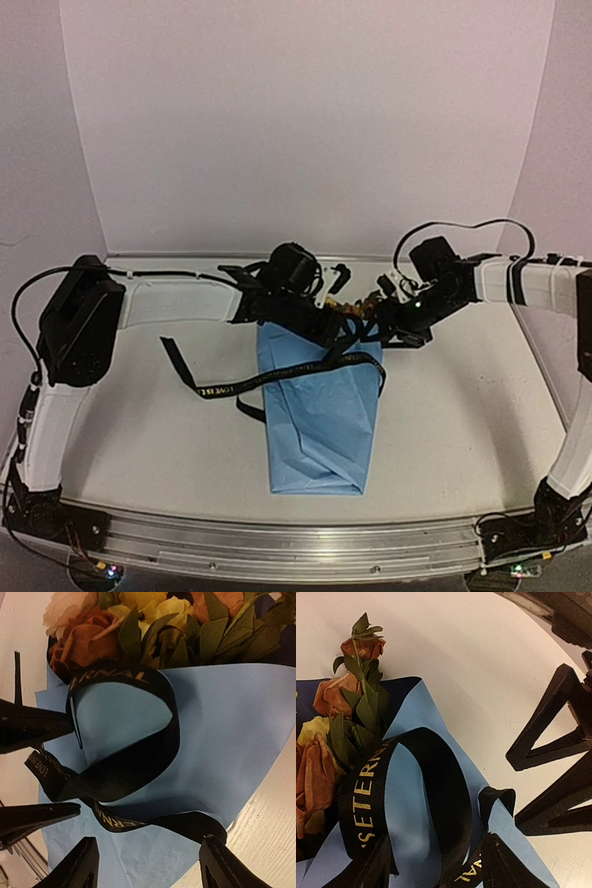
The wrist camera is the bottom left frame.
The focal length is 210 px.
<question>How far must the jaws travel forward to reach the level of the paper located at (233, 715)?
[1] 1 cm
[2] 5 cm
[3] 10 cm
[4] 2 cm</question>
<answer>[2] 5 cm</answer>
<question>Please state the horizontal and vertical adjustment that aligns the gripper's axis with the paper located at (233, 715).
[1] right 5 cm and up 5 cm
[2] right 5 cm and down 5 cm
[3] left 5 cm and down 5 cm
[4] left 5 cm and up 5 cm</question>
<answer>[1] right 5 cm and up 5 cm</answer>
